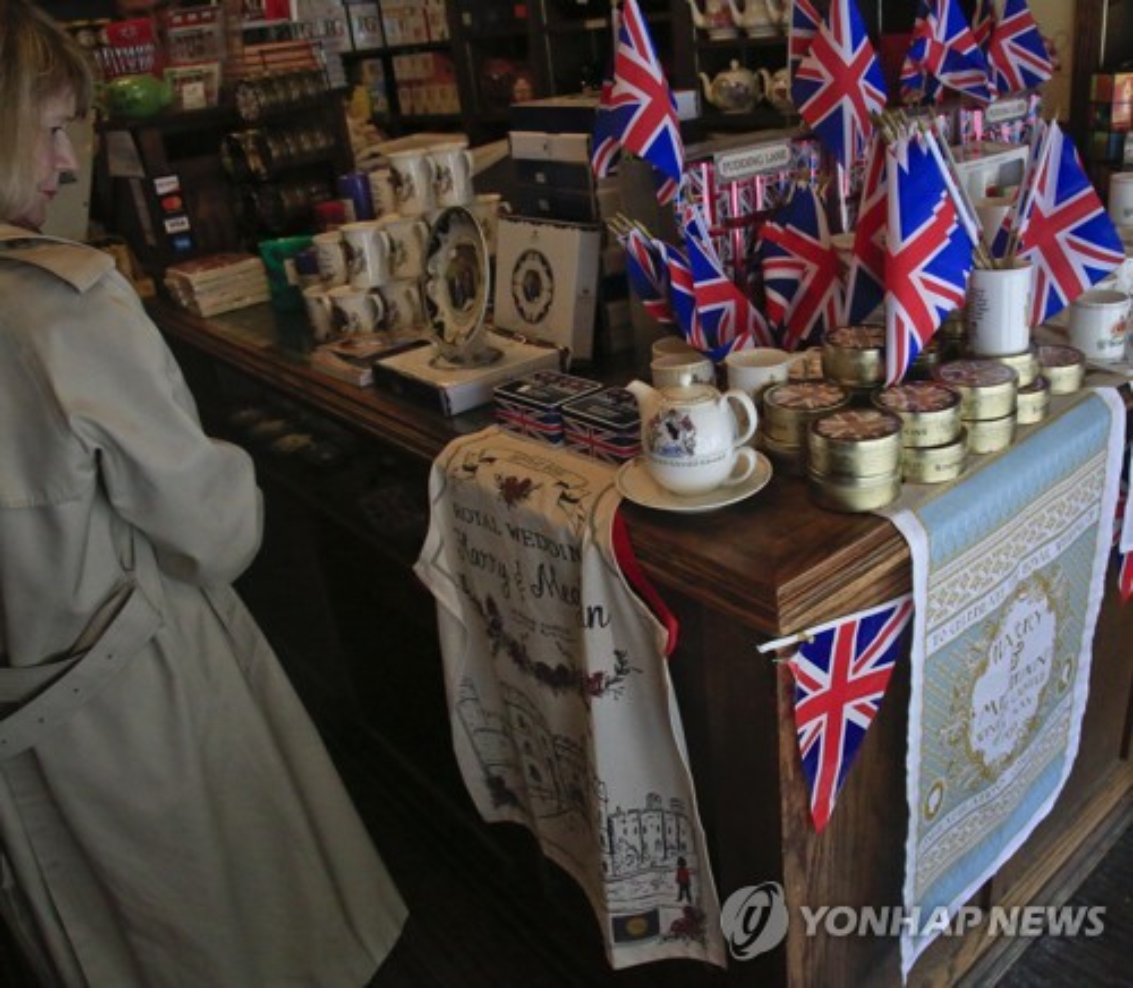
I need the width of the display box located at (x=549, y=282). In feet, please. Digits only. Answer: 0.6
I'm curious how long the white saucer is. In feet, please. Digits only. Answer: 0.5
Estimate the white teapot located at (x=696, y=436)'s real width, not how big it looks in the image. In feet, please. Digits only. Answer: 0.5
